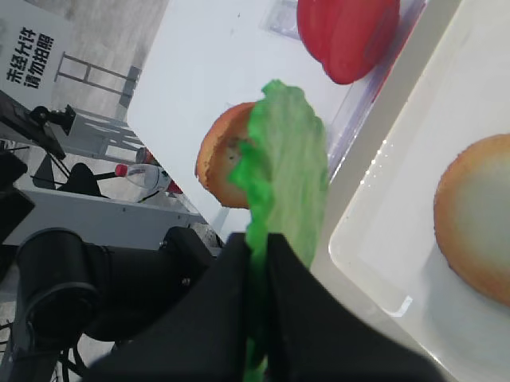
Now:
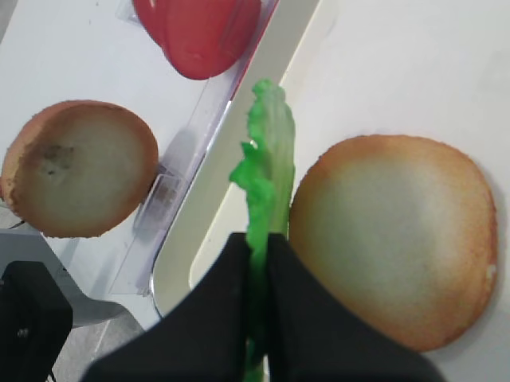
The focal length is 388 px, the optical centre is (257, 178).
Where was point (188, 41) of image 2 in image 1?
[343, 55]
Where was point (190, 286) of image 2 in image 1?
[330, 253]
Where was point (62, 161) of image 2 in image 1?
[239, 149]
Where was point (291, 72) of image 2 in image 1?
[427, 76]
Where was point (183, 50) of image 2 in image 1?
[338, 62]
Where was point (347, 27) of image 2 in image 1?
[483, 37]
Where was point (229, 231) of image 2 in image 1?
[364, 210]
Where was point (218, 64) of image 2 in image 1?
[361, 71]
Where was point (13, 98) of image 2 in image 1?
[165, 95]
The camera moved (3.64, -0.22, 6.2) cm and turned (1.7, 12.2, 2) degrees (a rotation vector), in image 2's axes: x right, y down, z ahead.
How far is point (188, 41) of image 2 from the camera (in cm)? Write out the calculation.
Match in image 1: (343, 55)
Lens distortion: small
Without the rotation = (343, 55) rotated by (-1.7, -12.2, -2) degrees = (255, 69)
Shift in x = 255 - 188 = 67 px
Pixels from centre = 255 - 257 = -2 px
Depth = (focal length * move right - pixels from centre * move ahead) / shift = (388 * 3.64 - (-2) * 6.2) / 67 = (1412.32 - (-12.4)) / 67 = 1424.72 / 67 = 21.3 cm
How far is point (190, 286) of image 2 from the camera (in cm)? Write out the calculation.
Match in image 1: (330, 253)
Lens distortion: small
Without the rotation = (330, 253) rotated by (-1.7, -12.2, -2) degrees = (249, 262)
Shift in x = 249 - 190 = 59 px
Pixels from centre = 249 - 257 = -8 px
Depth = (focal length * move right - pixels from centre * move ahead) / shift = (388 * 3.64 - (-8) * 6.2) / 59 = (1412.32 - (-49.6)) / 59 = 1461.92 / 59 = 24.8 cm
